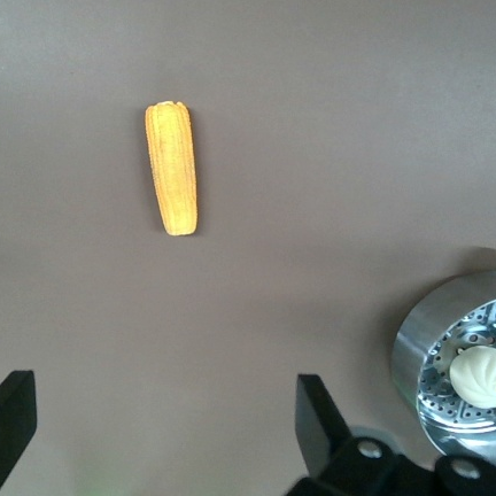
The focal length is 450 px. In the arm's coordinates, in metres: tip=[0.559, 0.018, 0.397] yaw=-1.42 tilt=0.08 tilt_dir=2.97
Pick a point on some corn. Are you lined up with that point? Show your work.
Corn: pixel (167, 117)
Where the gripper would land: (194, 213)
Gap right in the picture ≈ -0.029 m
Gap up in the picture ≈ 0.112 m
Picture right, in the arm's axes = (cos(yaw), sin(yaw)) = (cos(-1.42), sin(-1.42)) = (0.150, -0.989)
Picture up, in the arm's axes = (-sin(yaw), cos(yaw)) = (0.989, 0.150)
Move = gap right * picture right + gap up * picture up = -0.029 * (0.150, -0.989) + 0.112 * (0.989, 0.150) = (0.106, 0.045) m
Target = tip + move = (0.559, 0.018) + (0.106, 0.045) = (0.665, 0.063) m
Distance to move = sqrt(0.106^2 + 0.045^2) = 0.115 m
Lined up (within 0.02 m)? 0.115 >= 0.02, so no
